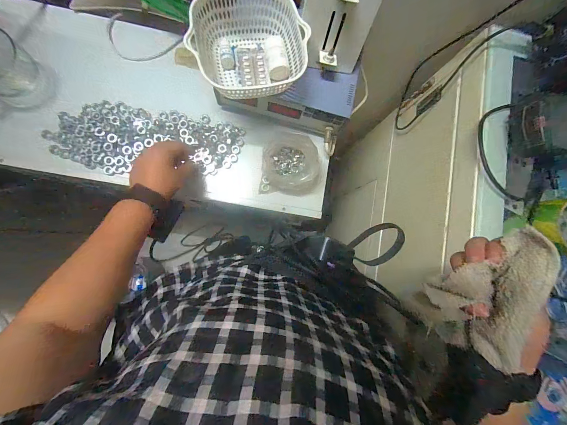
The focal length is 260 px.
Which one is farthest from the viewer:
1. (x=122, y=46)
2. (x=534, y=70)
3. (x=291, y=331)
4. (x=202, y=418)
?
(x=122, y=46)

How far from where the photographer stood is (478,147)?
425 millimetres

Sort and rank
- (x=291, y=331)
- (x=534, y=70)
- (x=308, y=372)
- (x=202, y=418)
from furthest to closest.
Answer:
(x=534, y=70)
(x=291, y=331)
(x=308, y=372)
(x=202, y=418)

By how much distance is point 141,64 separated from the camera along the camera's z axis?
55.9cm

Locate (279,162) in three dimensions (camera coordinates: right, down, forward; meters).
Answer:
(-0.009, -0.102, 0.531)

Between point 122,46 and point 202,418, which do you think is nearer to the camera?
point 202,418

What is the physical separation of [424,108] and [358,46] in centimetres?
27.3

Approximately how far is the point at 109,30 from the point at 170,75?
0.14m

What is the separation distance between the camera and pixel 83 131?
499 millimetres

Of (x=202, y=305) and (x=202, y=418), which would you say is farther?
(x=202, y=305)

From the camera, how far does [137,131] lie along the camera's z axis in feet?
1.64

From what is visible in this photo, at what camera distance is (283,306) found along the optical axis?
24.6cm

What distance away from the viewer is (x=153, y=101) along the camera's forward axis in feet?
1.88

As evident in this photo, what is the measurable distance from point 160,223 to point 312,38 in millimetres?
390

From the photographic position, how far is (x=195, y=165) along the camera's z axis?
0.51m

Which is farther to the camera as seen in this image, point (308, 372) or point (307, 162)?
point (307, 162)

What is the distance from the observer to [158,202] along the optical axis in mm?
403

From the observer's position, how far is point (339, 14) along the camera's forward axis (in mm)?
403

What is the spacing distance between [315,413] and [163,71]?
66.2cm

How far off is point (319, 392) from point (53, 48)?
2.395 feet

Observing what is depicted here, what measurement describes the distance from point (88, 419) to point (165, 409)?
0.04 metres

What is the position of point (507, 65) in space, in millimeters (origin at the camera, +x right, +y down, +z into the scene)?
(392, -258, 453)

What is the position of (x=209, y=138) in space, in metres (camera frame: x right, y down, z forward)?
(-0.150, -0.149, 0.524)
